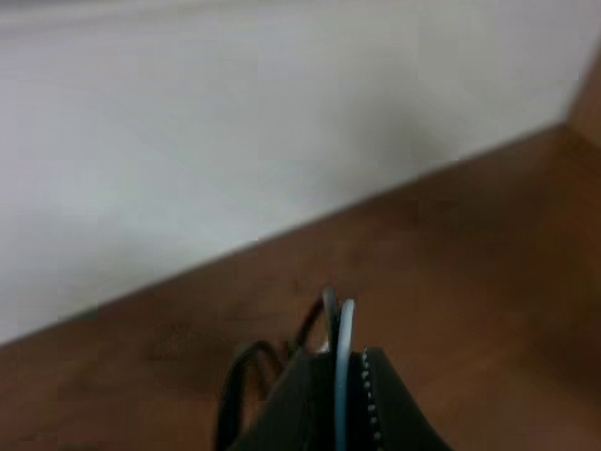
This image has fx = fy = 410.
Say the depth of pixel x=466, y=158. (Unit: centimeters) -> Its depth is about 82.9 cm.
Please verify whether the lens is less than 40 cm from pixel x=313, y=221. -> Nope
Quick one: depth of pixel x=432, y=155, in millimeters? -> 773 mm, roughly.
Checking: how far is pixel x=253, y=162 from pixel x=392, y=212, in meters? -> It comes to 0.284 m.
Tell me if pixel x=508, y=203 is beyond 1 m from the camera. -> Nope
